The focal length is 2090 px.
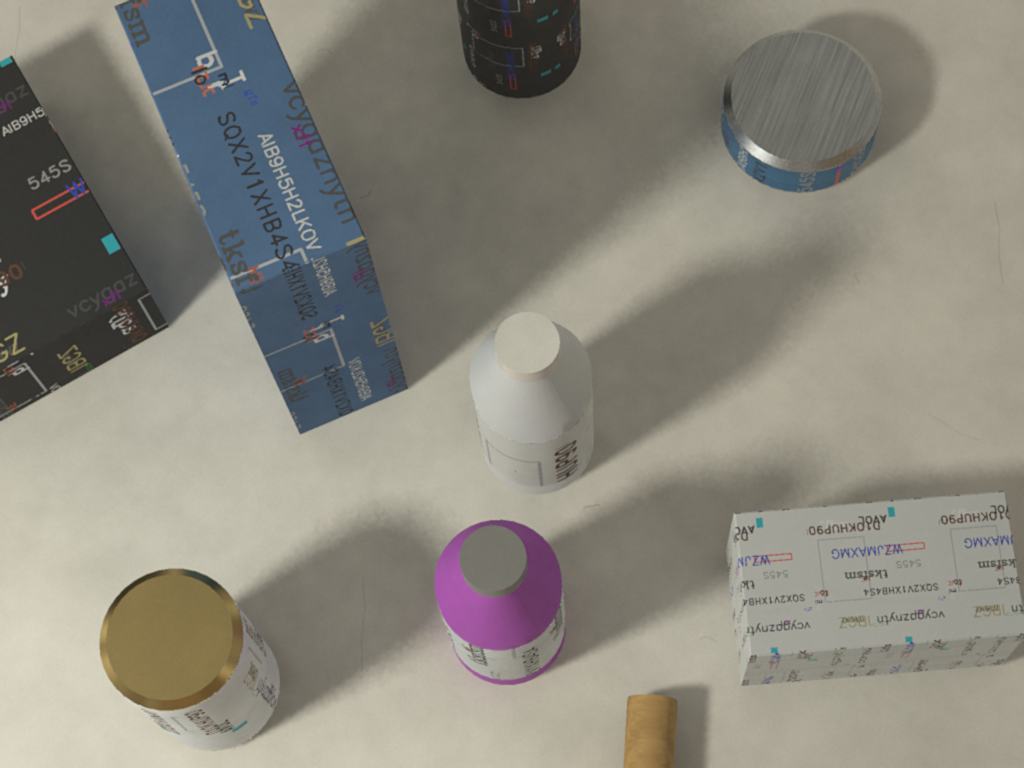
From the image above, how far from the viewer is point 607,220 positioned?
1.140 metres

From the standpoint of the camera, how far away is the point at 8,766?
1.057 m

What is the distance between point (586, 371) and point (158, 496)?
0.253m

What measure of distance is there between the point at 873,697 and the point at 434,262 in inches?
12.90

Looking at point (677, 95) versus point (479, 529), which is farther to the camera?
point (677, 95)

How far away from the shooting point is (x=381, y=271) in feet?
3.727

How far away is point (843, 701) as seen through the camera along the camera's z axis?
1049 millimetres

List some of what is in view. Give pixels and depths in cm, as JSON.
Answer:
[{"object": "can", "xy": [800, 110], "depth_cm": 111.8}]

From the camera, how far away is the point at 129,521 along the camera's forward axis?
1096 millimetres

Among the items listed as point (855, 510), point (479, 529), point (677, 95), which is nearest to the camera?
point (479, 529)

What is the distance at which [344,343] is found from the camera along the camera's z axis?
3.340 ft

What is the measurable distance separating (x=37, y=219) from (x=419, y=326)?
0.208 m

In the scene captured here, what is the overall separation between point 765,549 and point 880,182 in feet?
0.814

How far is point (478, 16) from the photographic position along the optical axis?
1.086 m

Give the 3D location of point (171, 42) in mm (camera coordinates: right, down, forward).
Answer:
(-155, -156, 954)

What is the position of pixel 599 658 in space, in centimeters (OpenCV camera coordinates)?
(4.4, 13.9, 106.2)

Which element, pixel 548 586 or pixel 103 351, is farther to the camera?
pixel 103 351

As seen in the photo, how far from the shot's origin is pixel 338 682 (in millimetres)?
1064
